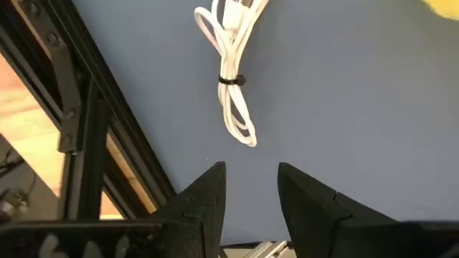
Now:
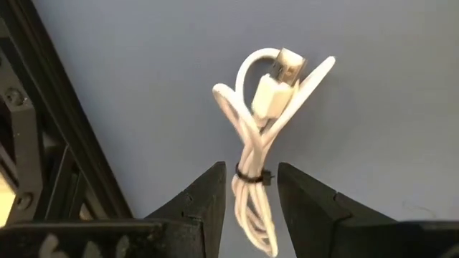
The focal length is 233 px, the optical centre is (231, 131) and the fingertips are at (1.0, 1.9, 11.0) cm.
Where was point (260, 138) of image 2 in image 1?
[232, 46]
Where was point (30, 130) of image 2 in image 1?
[66, 63]
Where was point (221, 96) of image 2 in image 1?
[200, 16]
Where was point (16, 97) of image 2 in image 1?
[53, 39]
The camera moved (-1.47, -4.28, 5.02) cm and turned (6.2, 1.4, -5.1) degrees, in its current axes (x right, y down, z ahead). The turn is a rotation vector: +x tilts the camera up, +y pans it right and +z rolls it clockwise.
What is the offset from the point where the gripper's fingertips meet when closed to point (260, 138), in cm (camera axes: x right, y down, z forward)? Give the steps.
In image 1: (232, 46)
Lens distortion: small
Corrected for the turn = (232, 46) rotated by (-6.2, -1.4, 5.1) degrees = (233, 74)
Parallax in y = 74 - 138 = -64 px
Pixels from centre = 74 - 131 = -57 px
Depth = (focal length * move down - pixels from centre * move ahead) / parallax = (233 * (-4.28) - (-57) * 5.02) / (-64) = (-997.24 - (-286.14)) / (-64) = -711.1 / (-64) = 11.1 cm
Right of the camera = (x - centre x) * depth / focal length = (260 - 231) * 11.1 / 233 = 1.4 cm
Down from the camera = (y - centre y) * depth / focal length = (138 - 131) * 11.1 / 233 = 0.3 cm
Offset = (right, down, depth) - fingertips = (1.4, 0.3, 11.1) - (1.0, 1.9, 11.0) = (0.4, -1.6, 0.1) cm
Between the fingers? maybe
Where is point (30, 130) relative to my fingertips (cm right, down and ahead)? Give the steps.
In image 1: (66, 63)
Lens distortion: small
Corrected for the turn = (66, 63) rotated by (-6.2, -1.4, 5.1) degrees = (68, 74)
Parallax in y = 74 - 130 = -56 px
Pixels from centre = 74 - 131 = -57 px
Depth = (focal length * move down - pixels from centre * move ahead) / parallax = (233 * (-4.28) - (-57) * 5.02) / (-56) = (-997.24 - (-286.14)) / (-56) = -711.1 / (-56) = 12.7 cm
Right of the camera ≈ -11.1 cm
Down from the camera ≈ -0.1 cm
Offset = (right, down, depth) - fingertips = (-11.1, -0.1, 12.7) - (1.0, 1.9, 11.0) = (-12.1, -2.0, 1.7) cm
Between the fingers? no
